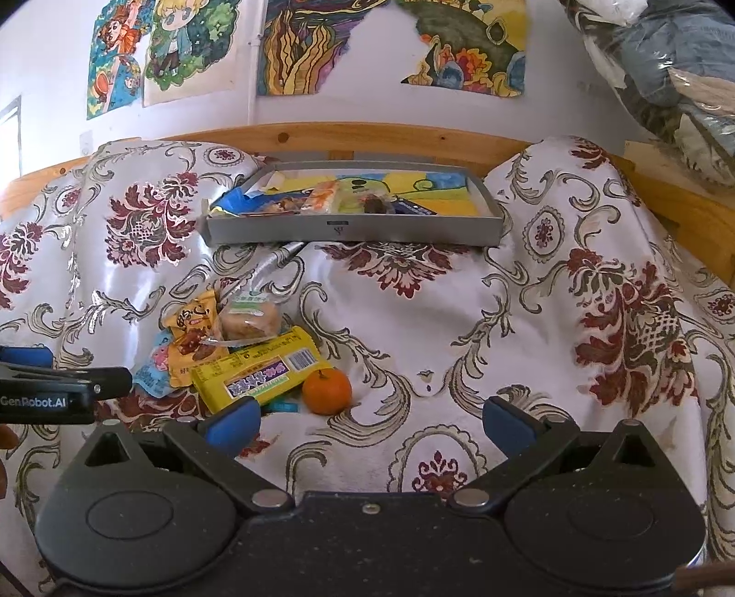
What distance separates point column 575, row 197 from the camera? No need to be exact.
It's about 32 cm away.
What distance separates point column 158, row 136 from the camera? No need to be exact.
It's about 61 cm away.
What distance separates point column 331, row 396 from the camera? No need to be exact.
It's about 24 cm away.
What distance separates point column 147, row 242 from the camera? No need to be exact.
It's about 37 cm away.
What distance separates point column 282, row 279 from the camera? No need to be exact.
It's about 33 cm away.
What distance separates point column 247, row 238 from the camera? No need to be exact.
It's about 39 cm away.
